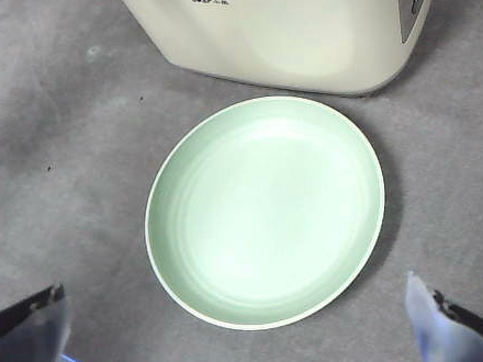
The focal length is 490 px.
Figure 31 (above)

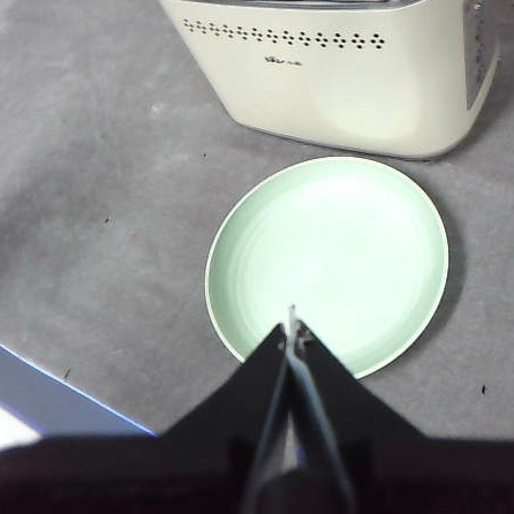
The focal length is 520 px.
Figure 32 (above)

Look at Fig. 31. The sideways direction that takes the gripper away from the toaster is left.
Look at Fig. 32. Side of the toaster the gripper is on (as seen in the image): left
